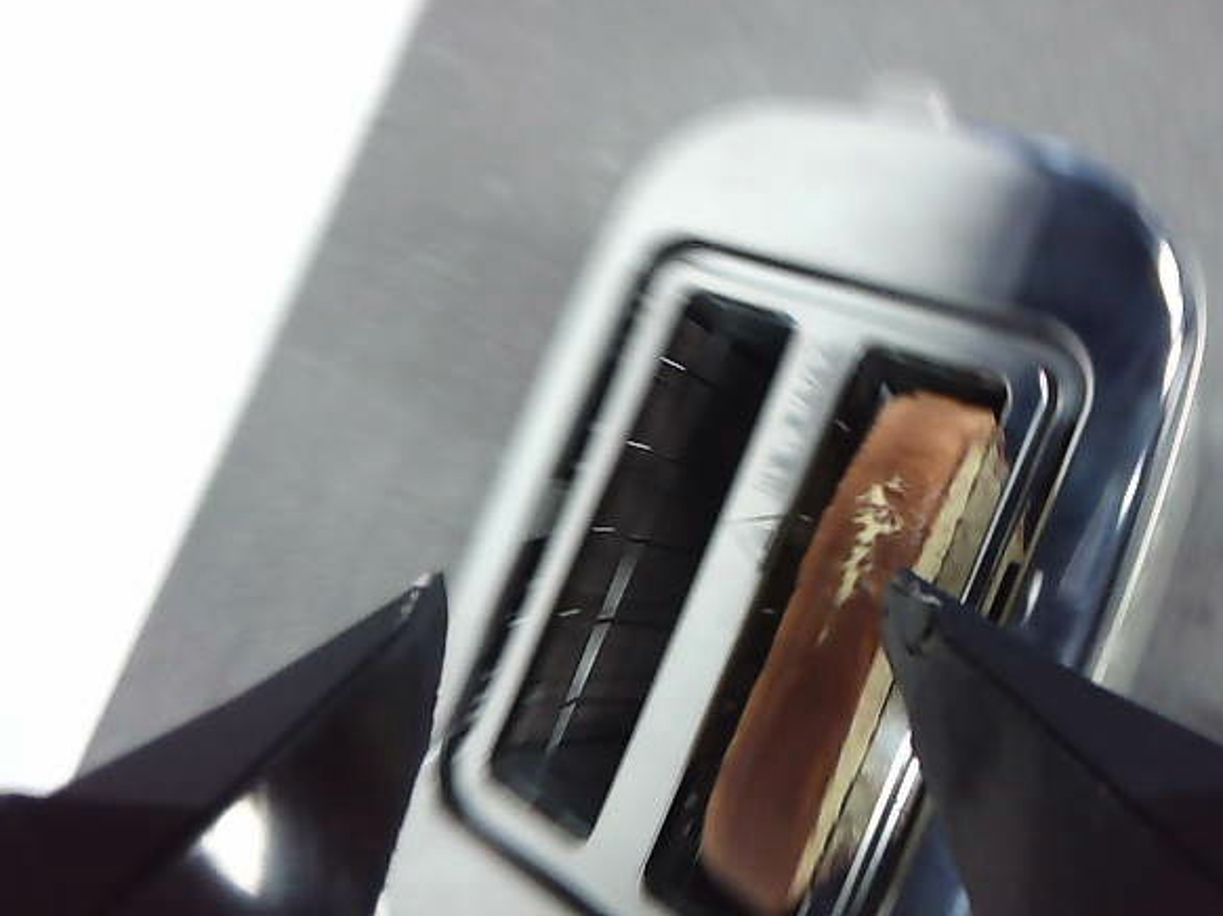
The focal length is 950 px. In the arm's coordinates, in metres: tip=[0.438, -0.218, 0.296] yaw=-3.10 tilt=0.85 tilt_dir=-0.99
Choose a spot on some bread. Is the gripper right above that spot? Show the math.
Bread: at (854, 625)
Spot straight below the gripper: (807, 639)
Gap right in the picture ≈ 0.009 m
Gap up in the picture ≈ 0.002 m
Picture right, in the arm's axes = (cos(yaw), sin(yaw)) = (cos(-3.10), sin(-3.10)) = (-0.999, -0.042)
Picture up, in the arm's axes = (-sin(yaw), cos(yaw)) = (0.042, -0.999)
Move = gap right * picture right + gap up * picture up = 0.009 * (-0.999, -0.042) + 0.002 * (0.042, -0.999) = (-0.009, -0.002) m
New position = tip + move = (0.438, -0.218) + (-0.009, -0.002) = (0.429, -0.220) m
Distance to move = sqrt((-0.009)^2 + (-0.002)^2) = 0.009 m
Lined up (within 0.02 m)? 0.009 < 0.02, so yes
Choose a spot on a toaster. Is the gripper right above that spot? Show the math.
Toaster: at (864, 183)
Spot straight below the gripper: (807, 639)
Gap right in the picture ≈ 0.006 m
Gap up in the picture ≈ 0.116 m
Picture right, in the arm's axes = (cos(yaw), sin(yaw)) = (cos(-3.10), sin(-3.10)) = (-0.999, -0.042)
Picture up, in the arm's axes = (-sin(yaw), cos(yaw)) = (0.042, -0.999)
Move = gap right * picture right + gap up * picture up = 0.006 * (-0.999, -0.042) + 0.116 * (0.042, -0.999) = (-0.001, -0.116) m
New position = tip + move = (0.438, -0.218) + (-0.001, -0.116) = (0.437, -0.334) m
Distance to move = sqrt((-0.001)^2 + (-0.116)^2) = 0.116 m
Lined up (within 0.02 m)? 0.116 >= 0.02, so no
